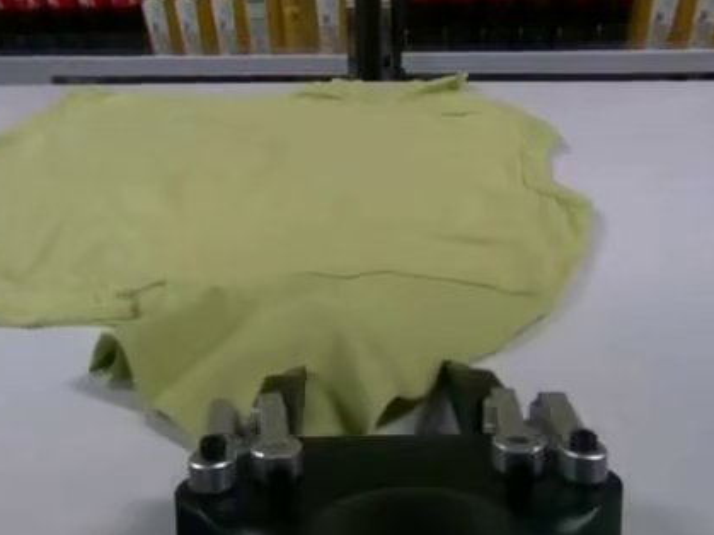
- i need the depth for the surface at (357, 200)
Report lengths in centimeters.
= 39.7
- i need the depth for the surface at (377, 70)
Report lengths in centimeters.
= 104.4
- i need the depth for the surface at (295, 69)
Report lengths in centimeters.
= 113.5
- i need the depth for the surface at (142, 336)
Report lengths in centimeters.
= 23.8
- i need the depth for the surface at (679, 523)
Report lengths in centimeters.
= 19.1
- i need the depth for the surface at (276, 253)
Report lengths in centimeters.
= 34.1
